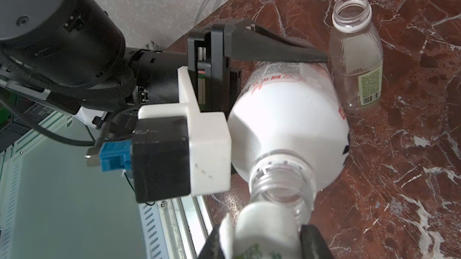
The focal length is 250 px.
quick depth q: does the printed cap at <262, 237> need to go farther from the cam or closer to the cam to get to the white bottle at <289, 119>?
Farther.

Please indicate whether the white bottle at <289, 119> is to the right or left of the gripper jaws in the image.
Right.

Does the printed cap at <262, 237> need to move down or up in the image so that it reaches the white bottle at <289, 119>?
Up.

